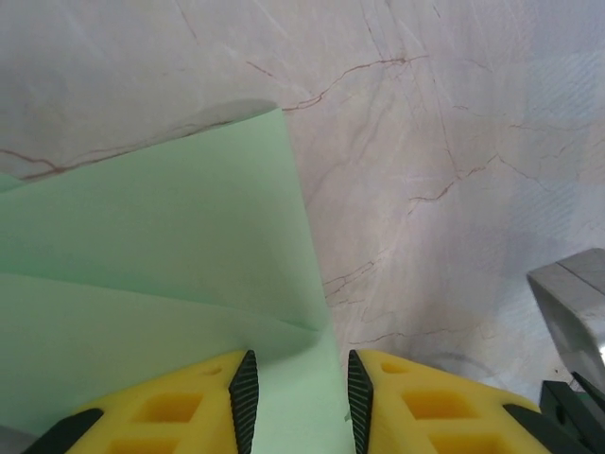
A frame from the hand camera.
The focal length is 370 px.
Query: Which one's further back, the paper plane at (142, 283) or the spot at pixel (287, 252)?
Result: spot at pixel (287, 252)
Query: Which one's further back, the spot at pixel (446, 233) or the spot at pixel (242, 148)?
Result: spot at pixel (446, 233)
Query: depth from camera for the spot at pixel (31, 343)
[cm] A rough figure will do. Number only.
Result: 6
Query: How far back from the lens is the spot at pixel (390, 404), in cm? A rough figure will do. Number only.
Result: 6
Query: Give the depth of the spot at pixel (223, 122) relative to the camera. [cm] A rough figure will do. Number only.
Result: 8
